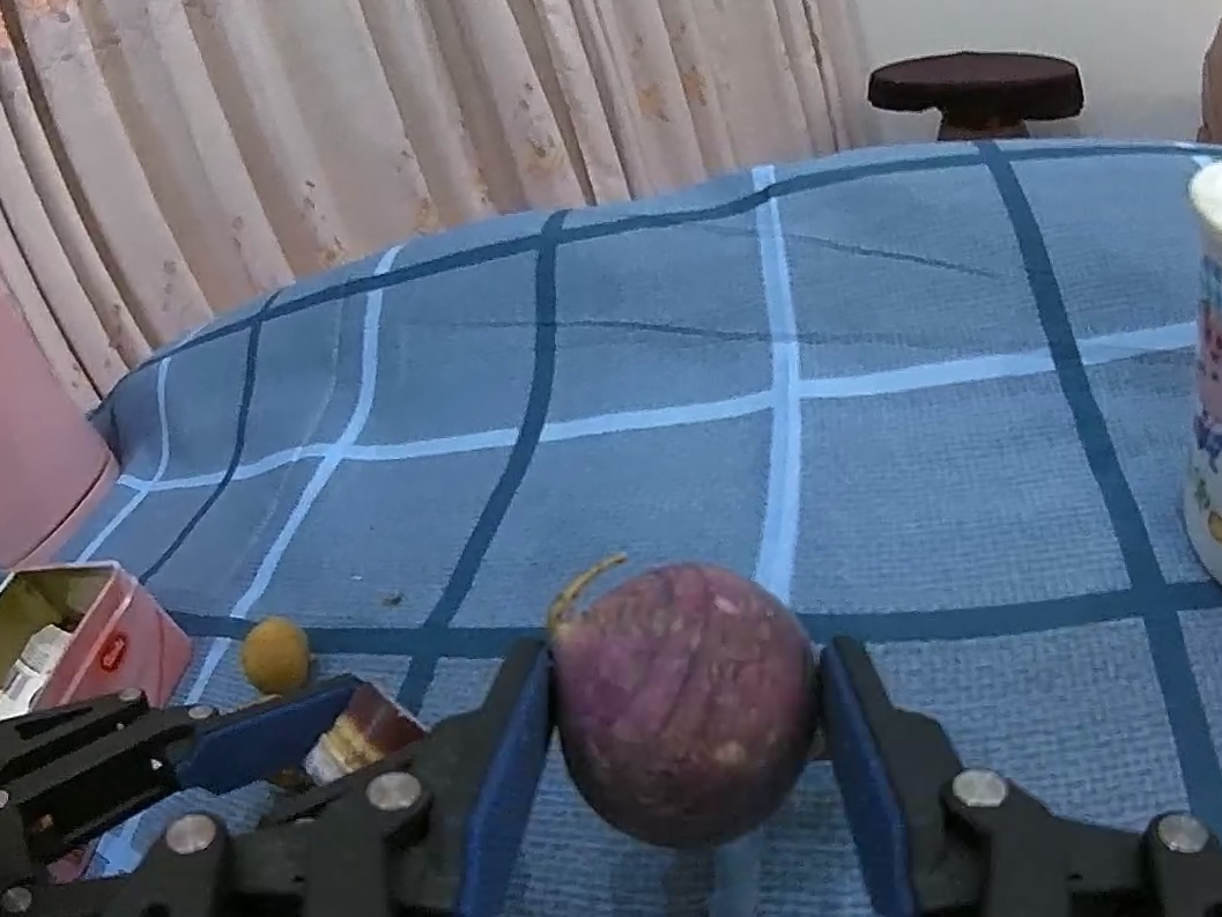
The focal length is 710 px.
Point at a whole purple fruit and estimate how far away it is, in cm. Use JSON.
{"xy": [687, 716], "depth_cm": 9.8}
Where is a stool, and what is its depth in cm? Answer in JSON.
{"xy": [989, 95], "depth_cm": 151.6}
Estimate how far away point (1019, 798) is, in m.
0.07
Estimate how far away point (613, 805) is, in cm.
10.4
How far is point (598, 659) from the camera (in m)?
0.11
